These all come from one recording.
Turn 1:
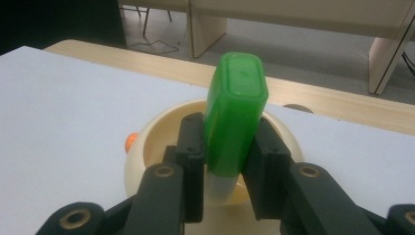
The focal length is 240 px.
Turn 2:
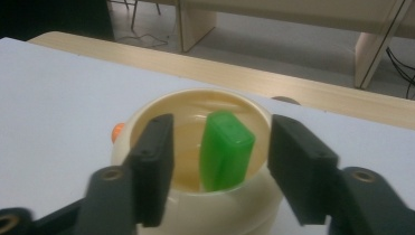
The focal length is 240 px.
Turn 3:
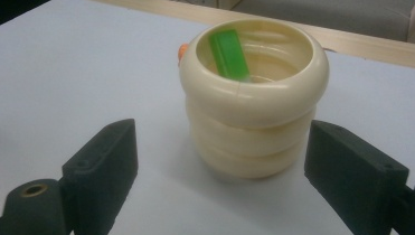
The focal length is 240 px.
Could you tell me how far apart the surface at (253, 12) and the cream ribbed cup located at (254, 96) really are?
Approx. 182.0 cm.

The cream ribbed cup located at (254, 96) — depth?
Approx. 14.1 cm.

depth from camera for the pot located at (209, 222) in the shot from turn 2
Approx. 10.9 cm.

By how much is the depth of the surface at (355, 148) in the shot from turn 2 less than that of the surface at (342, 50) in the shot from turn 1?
157.9 cm.

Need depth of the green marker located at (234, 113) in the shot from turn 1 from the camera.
Approx. 7.6 cm.

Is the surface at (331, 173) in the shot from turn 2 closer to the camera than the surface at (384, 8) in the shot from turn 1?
Yes.

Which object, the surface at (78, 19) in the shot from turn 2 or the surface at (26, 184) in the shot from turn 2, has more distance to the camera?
The surface at (78, 19) in the shot from turn 2.

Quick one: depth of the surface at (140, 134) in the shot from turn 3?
Approx. 24.6 cm.

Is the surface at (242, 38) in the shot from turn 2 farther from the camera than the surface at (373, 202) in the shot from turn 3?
Yes.

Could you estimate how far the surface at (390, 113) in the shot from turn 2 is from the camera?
Approx. 33.3 cm.

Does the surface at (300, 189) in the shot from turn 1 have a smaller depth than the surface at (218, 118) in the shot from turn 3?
Yes.

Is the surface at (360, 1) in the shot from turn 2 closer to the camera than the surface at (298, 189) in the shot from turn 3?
No.

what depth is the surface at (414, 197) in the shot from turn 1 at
Approx. 21.8 cm.

